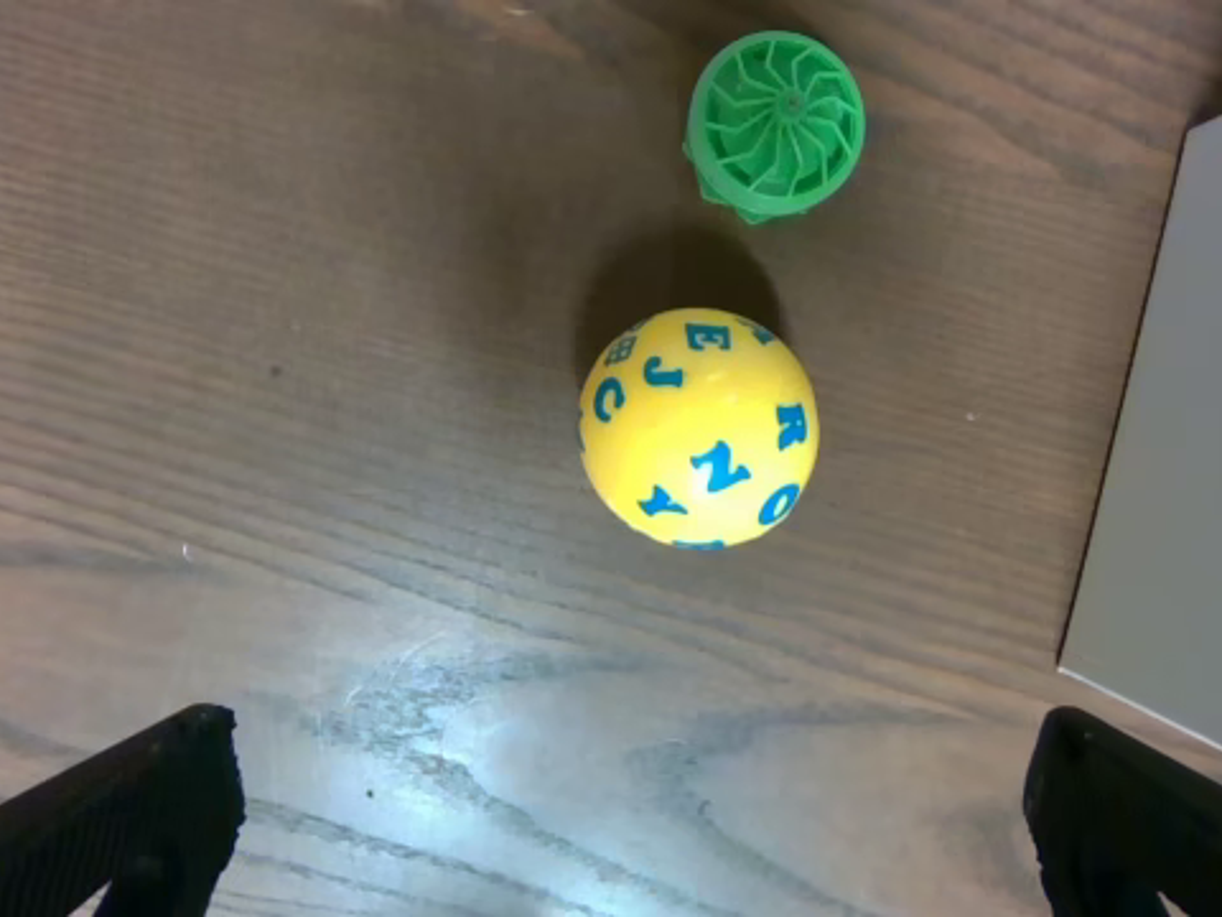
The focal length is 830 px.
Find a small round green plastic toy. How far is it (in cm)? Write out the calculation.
Position in the image: (777, 105)
Opposite edges: (699, 85), (850, 170)
Size in pixels = √((850 − 699)² + (170 − 85)²) = 173 px
Actual size ≈ 5.0 cm
Distance = focal length × actual size / size in pixels = 830 × 5.0 / 173 = 24.0 cm
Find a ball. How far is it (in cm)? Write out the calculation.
Position in the image: (698, 424)
Opposite edges: (579, 429), (818, 429)
Size in pixels = 818 − 579 = 239 px
Actual size ≈ 6.2 cm
Distance = focal length × actual size / size in pixels = 830 × 6.2 / 239 = 21.5 cm
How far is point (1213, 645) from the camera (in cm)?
21.4
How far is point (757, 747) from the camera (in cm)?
27.0
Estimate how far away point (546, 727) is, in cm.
26.4
